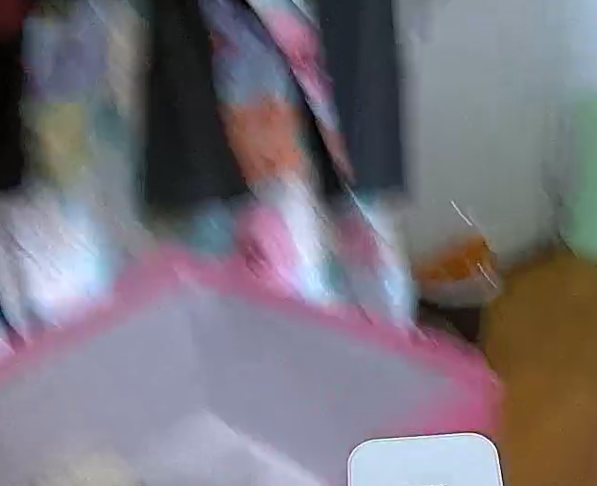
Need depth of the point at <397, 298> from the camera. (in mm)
That's 1284 millimetres.
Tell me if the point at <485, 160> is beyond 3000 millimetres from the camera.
no
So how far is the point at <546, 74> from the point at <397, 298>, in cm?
Close to 128.3 centimetres.
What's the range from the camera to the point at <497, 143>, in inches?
I'd estimate 81.6 inches.
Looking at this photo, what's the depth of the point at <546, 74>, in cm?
Looks like 217.2 centimetres.
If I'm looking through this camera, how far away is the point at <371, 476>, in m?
Somewhere near 0.128 metres.
